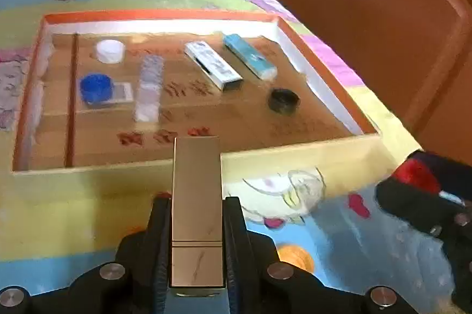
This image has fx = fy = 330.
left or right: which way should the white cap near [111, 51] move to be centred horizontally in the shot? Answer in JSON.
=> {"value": "right"}
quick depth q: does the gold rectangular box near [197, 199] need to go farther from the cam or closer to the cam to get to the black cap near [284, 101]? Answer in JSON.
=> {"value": "farther"}
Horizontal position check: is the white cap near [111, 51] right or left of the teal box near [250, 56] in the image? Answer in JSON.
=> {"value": "left"}
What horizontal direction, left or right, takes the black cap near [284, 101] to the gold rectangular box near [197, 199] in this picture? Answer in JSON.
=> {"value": "left"}
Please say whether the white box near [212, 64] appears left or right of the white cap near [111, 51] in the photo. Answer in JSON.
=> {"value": "right"}
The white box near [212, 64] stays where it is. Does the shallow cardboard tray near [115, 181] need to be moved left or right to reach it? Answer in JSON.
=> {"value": "right"}
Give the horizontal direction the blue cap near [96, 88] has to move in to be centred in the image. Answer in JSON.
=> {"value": "right"}
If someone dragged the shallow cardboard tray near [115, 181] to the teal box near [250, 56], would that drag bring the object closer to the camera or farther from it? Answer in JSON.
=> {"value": "farther"}
